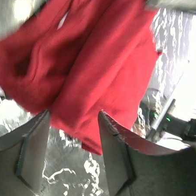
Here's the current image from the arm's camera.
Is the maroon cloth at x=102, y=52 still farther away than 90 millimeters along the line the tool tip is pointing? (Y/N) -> N
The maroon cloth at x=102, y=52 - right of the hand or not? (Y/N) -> Y
